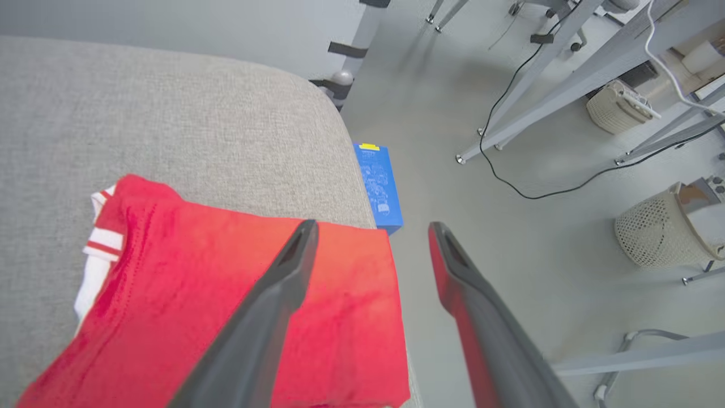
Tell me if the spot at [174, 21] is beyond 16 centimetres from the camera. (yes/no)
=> Yes.
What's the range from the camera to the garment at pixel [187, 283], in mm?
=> About 172 millimetres.
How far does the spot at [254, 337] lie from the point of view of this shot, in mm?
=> About 66 millimetres.
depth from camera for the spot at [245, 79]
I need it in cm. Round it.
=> About 30 centimetres.
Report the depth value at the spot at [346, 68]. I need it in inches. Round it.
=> About 21 inches.
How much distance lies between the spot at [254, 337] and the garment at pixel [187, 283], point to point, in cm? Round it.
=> About 14 centimetres.
